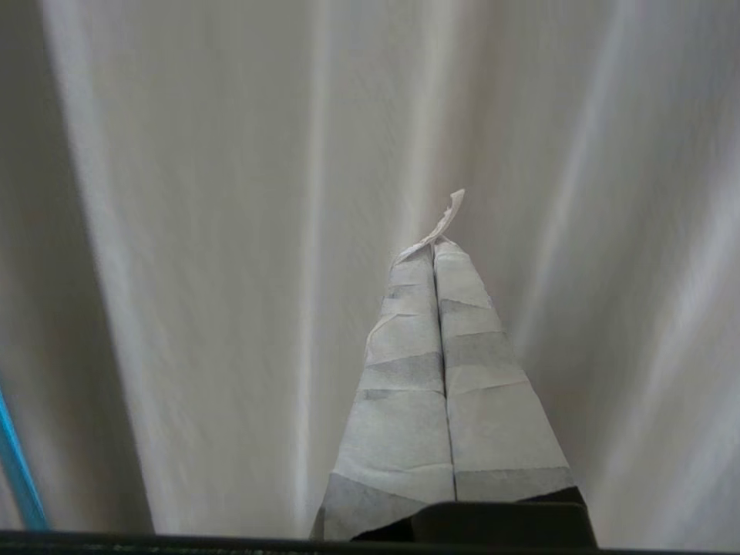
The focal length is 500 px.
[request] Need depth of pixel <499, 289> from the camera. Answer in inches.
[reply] Its depth is about 15.5 inches.
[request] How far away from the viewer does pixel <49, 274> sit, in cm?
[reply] Close to 40.6 centimetres.
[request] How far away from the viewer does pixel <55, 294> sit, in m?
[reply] About 0.415 metres from the camera.
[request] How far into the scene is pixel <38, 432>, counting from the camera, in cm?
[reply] The depth is 48.5 centimetres.
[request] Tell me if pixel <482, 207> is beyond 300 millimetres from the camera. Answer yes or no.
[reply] yes
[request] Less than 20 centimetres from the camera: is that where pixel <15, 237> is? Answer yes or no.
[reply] no
